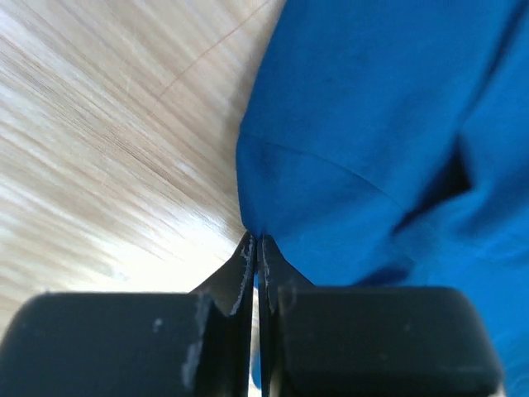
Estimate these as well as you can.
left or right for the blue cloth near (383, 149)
Right.
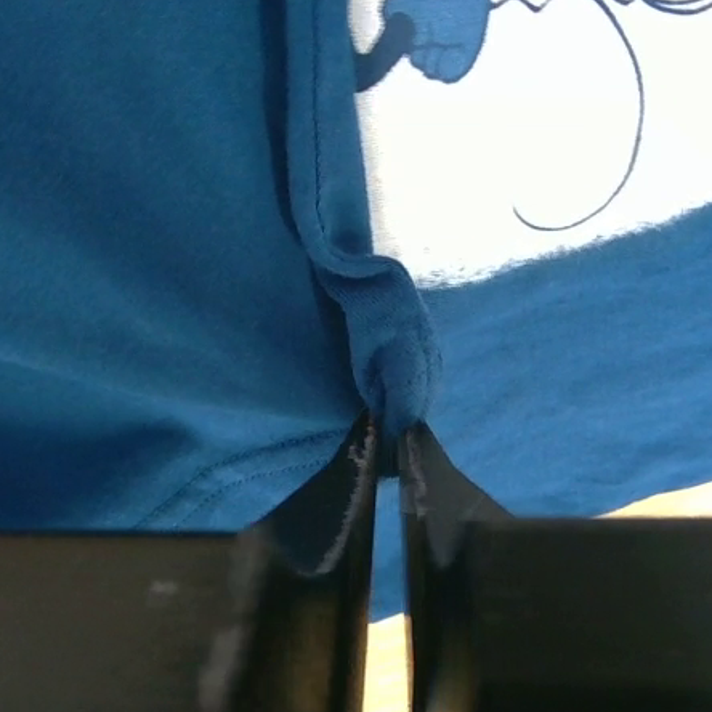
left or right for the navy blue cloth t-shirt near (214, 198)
Left.
